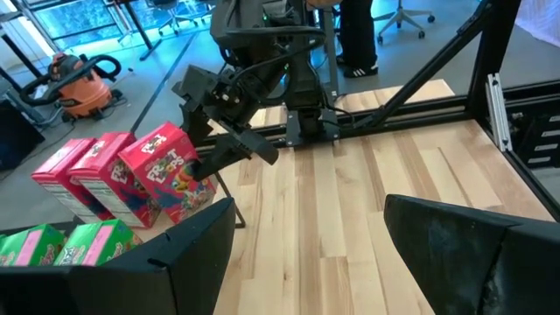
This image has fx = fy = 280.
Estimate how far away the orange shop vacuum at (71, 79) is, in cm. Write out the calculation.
Physical span ≈ 69.0 cm
Edges: (70, 119), (72, 55)
Span in the image = √((72 − 70)² + (119 − 55)²) = 64 px
Distance = focal length × physical span ÷ span in the image = 280 × 69.0 ÷ 64 = 301.9 cm
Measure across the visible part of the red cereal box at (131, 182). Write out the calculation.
Physical span ≈ 11.6 cm
Edges: (93, 146), (159, 209)
Span in the image = √((159 − 93)² + (209 − 146)²) = 91 px
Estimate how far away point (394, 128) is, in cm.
66.5
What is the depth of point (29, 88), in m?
2.883
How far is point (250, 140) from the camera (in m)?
0.342
